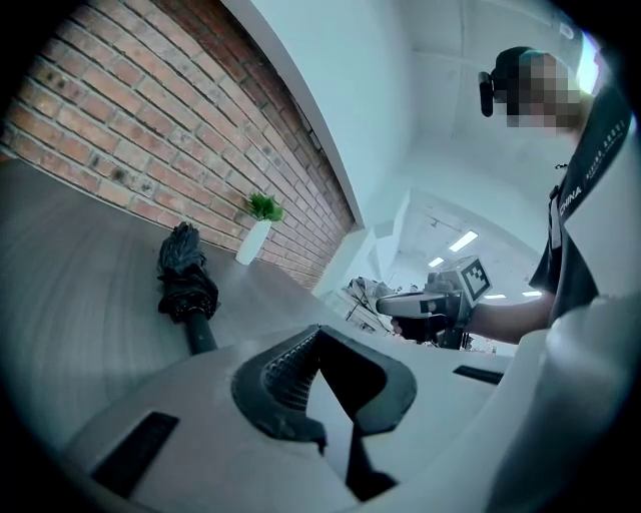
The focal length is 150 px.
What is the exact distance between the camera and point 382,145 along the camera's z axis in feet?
3.287

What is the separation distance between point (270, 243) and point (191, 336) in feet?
2.255

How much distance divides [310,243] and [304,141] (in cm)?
68.3

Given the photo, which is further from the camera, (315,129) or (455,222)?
(455,222)

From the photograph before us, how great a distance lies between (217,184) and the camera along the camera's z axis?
0.462 metres

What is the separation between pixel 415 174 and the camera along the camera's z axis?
1.474 meters

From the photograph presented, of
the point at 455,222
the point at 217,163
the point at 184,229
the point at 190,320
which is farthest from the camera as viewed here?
the point at 455,222

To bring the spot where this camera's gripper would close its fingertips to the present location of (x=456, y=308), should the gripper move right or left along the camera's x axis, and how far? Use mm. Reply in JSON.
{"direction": "right", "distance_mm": 197}

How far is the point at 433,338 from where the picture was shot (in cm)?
19.7

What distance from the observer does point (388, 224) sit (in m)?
1.483

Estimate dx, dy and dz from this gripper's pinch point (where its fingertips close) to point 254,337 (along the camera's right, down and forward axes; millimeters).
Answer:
(-132, 110, 146)

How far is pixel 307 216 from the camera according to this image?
0.959m

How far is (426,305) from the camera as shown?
7.46 inches

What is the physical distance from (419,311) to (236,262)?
602 millimetres

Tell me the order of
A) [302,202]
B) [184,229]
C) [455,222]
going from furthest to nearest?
1. [455,222]
2. [302,202]
3. [184,229]

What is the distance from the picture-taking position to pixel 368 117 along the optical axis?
2.318 feet

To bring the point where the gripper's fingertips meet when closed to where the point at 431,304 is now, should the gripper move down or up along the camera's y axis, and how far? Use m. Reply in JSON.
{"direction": "down", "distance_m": 0.023}

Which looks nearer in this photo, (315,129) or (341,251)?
(315,129)

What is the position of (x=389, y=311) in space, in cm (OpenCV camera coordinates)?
(10.4, 8.7, 20.4)

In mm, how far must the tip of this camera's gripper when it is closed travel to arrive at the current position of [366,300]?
1207

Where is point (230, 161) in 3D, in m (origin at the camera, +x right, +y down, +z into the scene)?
(-0.323, -0.333, 0.457)

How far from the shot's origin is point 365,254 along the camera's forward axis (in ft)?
5.629

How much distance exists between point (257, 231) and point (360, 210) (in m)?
0.908

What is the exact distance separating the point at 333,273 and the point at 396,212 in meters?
0.895

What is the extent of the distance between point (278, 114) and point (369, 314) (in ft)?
4.591

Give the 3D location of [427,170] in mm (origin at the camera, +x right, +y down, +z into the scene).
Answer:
(1279, -973, 1438)

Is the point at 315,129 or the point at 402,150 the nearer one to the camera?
the point at 315,129
